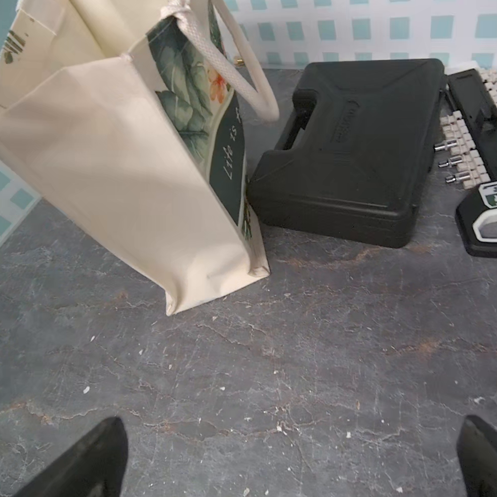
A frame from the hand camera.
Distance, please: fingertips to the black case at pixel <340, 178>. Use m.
0.30 m.

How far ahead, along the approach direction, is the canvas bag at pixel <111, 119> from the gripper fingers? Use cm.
20 cm.

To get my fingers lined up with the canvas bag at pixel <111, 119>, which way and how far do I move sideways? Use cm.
14 cm left.

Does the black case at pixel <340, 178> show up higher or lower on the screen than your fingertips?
Higher.

